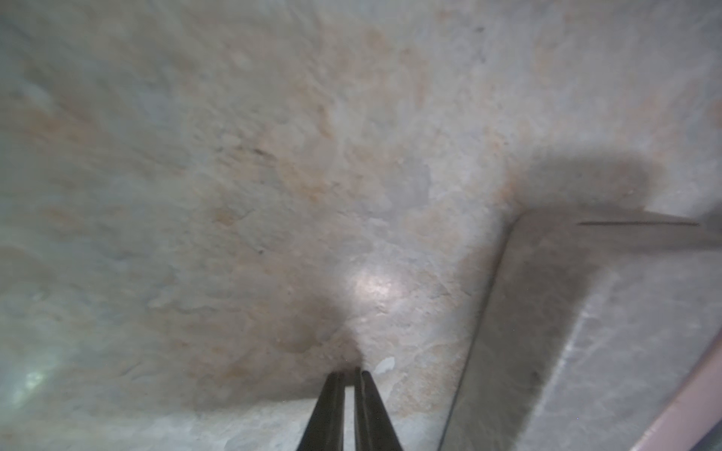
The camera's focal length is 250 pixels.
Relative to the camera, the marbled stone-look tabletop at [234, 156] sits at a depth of 59mm.
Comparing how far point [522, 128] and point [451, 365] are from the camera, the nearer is point [522, 128].
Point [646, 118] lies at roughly 83mm from the camera.
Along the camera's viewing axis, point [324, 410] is 71mm out.
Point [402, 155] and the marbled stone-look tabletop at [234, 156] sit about 42mm from each other.
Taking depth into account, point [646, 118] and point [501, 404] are 101mm apart.
